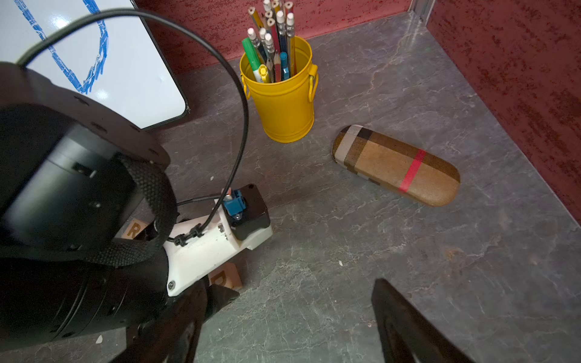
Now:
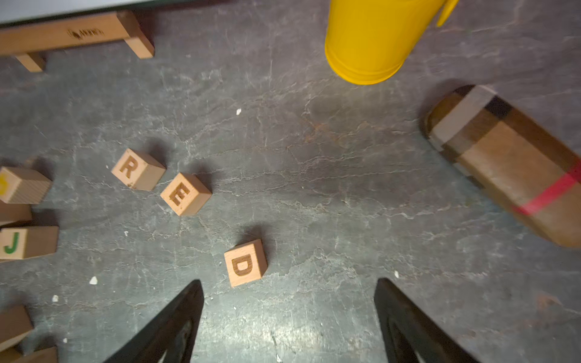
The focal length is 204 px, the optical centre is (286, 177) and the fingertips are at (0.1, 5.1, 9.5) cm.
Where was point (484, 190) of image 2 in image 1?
[381, 185]
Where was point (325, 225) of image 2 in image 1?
[281, 240]
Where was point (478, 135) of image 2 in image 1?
[359, 151]
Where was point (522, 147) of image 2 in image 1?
[384, 151]
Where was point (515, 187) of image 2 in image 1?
[390, 176]
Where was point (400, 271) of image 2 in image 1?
[343, 260]
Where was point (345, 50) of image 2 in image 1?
[273, 125]
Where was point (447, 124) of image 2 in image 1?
[340, 150]
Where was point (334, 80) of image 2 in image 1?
[272, 144]
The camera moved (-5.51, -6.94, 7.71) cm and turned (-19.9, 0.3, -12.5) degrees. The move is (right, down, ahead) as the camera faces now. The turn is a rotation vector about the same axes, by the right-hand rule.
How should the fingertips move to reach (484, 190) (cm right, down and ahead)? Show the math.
In image 1: (381, 185)
Lens distortion: small
With the camera's turn undone = (381, 185) rotated by (19.9, -0.3, 12.5) degrees = (386, 134)
Shift in x = 386 - 484 = -98 px
Pixels from centre = 386 - 286 = 100 px
Depth = (focal length * move right - pixels from centre * move ahead) / shift = (204 * (-5.51) - 100 * 7.71) / (-98) = (-1124.04 - 771) / (-98) = -1895.04 / (-98) = 19.3 cm
Right of the camera = (x - centre x) * depth / focal length = (484 - 286) * 19.3 / 204 = 18.7 cm
Down from the camera = (y - centre y) * depth / focal length = (190 - 177) * 19.3 / 204 = 1.2 cm
Offset = (right, down, depth) - fingertips = (18.7, 1.2, 19.3) - (0.1, 5.1, 9.5) = (18.6, -3.9, 9.8) cm
Between the fingers? no
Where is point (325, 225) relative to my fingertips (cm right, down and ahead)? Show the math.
In image 1: (281, 240)
Lens distortion: small
With the camera's turn undone = (281, 240) rotated by (19.9, -0.3, 12.5) degrees = (275, 165)
Shift in y = 165 - 225 = -60 px
Pixels from centre = 165 - 177 = -12 px
Depth = (focal length * move down - pixels from centre * move ahead) / shift = (204 * (-6.94) - (-12) * 7.71) / (-60) = (-1415.76 - (-92.52)) / (-60) = -1323.24 / (-60) = 22.1 cm
Right of the camera: about 4.2 cm
Down from the camera: about 4.8 cm
Offset = (right, down, depth) - fingertips = (4.2, 4.8, 22.1) - (0.1, 5.1, 9.5) = (4.1, -0.3, 12.6) cm
Between the fingers? no
